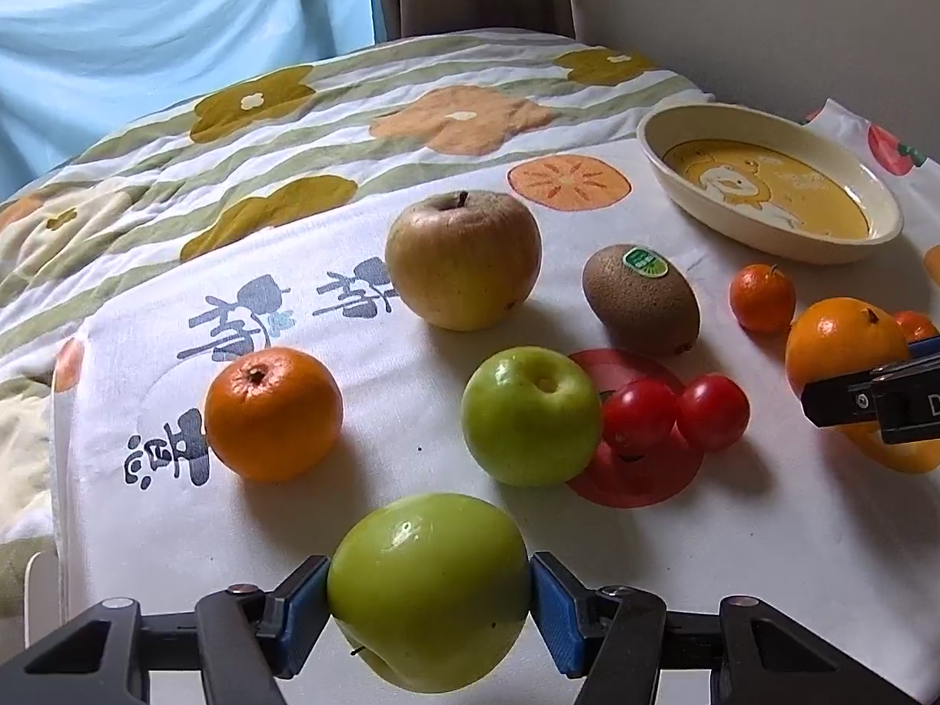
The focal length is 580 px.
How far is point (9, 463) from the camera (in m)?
0.511
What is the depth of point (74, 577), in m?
0.211
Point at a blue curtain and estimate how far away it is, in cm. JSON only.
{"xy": [134, 20], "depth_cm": 102.0}
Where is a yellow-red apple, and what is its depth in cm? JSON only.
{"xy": [463, 260], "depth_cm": 23.9}
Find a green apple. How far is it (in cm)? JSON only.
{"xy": [430, 589], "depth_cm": 12.3}
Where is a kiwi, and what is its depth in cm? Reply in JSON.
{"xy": [642, 298], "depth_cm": 23.7}
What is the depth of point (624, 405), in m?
0.215
